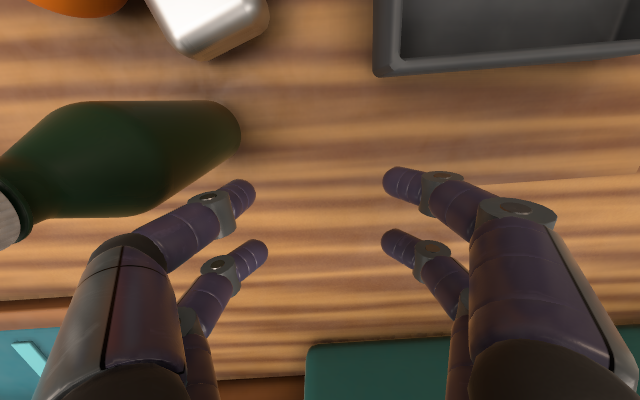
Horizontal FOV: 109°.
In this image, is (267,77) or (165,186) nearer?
(165,186)

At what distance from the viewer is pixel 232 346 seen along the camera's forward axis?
0.372m

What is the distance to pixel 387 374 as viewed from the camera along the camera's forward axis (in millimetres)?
311

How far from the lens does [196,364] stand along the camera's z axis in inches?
3.33

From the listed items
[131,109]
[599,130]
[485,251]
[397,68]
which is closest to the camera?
[485,251]

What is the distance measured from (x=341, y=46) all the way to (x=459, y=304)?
0.220 meters

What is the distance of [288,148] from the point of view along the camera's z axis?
0.247 metres

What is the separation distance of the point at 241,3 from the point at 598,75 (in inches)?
13.00

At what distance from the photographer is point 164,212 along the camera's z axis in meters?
0.275

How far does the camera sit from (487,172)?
0.856 feet

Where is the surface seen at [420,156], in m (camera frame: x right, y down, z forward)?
(0.110, -0.048, 0.253)

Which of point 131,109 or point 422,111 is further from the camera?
point 422,111

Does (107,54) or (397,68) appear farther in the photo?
(107,54)

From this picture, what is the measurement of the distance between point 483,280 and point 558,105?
0.958 ft

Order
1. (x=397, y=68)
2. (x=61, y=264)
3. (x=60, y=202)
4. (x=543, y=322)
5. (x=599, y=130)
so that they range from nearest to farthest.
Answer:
(x=543, y=322) → (x=60, y=202) → (x=397, y=68) → (x=599, y=130) → (x=61, y=264)

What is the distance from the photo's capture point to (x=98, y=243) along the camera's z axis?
291 millimetres

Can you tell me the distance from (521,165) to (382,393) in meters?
0.321

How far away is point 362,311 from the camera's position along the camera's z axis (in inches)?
13.59

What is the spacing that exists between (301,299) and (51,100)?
0.354m

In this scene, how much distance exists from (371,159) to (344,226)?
88mm

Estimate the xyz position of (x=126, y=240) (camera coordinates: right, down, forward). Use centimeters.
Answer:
(-6.7, 1.4, 7.9)

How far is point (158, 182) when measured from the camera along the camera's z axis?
117 mm

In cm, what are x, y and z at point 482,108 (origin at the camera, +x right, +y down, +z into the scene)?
(16.5, -9.3, 23.4)
